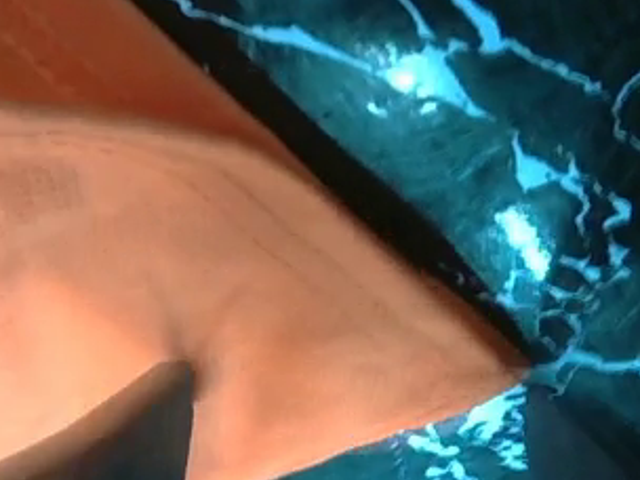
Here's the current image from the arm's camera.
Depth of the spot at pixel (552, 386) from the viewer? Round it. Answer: about 6 inches
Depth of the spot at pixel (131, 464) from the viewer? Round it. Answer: about 4 inches
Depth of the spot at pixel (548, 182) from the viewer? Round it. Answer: about 4 inches
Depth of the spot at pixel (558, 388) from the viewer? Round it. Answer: about 6 inches
